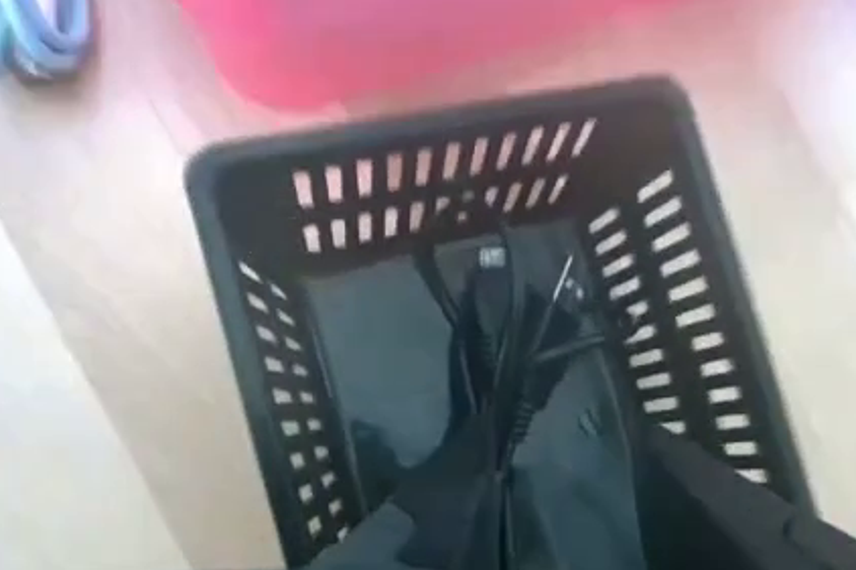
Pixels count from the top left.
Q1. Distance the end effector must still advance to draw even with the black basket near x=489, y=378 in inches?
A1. The forward distance from the fingertips along the approach axis to the black basket near x=489, y=378 is 2.8 inches.

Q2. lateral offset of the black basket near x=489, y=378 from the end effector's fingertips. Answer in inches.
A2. To be in line with the black basket near x=489, y=378, the fingertips should slide 0.6 inches to the left.

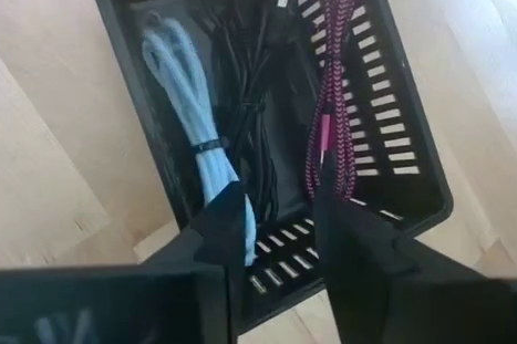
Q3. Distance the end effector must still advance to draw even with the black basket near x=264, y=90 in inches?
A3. The forward distance from the fingertips along the approach axis to the black basket near x=264, y=90 is 3.1 inches.

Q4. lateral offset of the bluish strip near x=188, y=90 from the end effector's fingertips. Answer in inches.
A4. To be in line with the bluish strip near x=188, y=90, the fingertips should slide 1.4 inches to the left.

